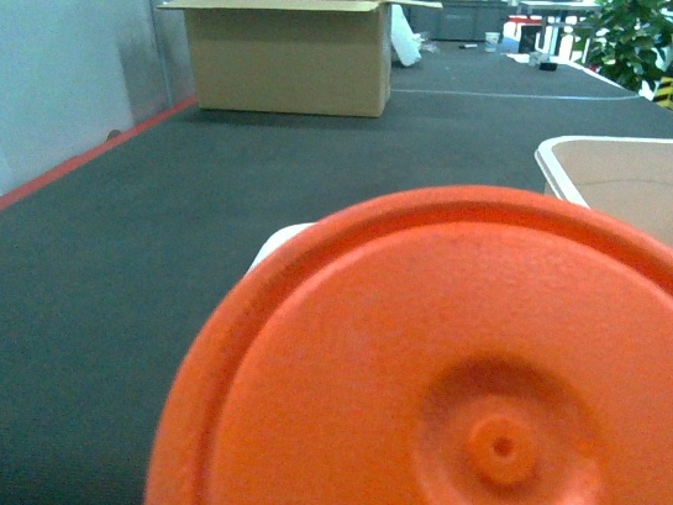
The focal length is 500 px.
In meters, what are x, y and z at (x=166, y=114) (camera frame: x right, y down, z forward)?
(-0.419, -0.341, 1.277)

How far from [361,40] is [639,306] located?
118.0cm

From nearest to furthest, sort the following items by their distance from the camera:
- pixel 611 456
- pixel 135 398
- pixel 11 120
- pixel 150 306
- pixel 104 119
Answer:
pixel 611 456, pixel 135 398, pixel 150 306, pixel 11 120, pixel 104 119

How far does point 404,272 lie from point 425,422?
23 mm

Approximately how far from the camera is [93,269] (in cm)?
58.6

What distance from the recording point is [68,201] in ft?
2.52

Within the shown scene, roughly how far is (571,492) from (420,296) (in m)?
0.03

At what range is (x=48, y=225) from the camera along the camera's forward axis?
27.40 inches

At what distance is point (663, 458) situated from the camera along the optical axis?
0.205 feet

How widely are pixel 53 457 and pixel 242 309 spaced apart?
365mm

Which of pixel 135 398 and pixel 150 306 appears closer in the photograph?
pixel 135 398

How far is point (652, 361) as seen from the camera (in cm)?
6.7

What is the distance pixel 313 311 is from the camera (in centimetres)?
7.5

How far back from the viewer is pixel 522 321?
71 millimetres

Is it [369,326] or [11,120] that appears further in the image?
[11,120]

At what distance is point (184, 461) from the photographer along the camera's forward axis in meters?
0.07

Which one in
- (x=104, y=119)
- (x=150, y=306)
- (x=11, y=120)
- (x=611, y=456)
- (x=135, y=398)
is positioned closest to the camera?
(x=611, y=456)

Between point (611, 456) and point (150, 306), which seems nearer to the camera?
point (611, 456)

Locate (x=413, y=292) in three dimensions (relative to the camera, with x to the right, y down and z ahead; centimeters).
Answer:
(1.2, 0.6, 7.5)

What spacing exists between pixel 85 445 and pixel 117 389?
0.05 meters

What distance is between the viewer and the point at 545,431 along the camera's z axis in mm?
68

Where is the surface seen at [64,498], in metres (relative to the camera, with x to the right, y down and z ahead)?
(-0.183, 0.167, 0.337)
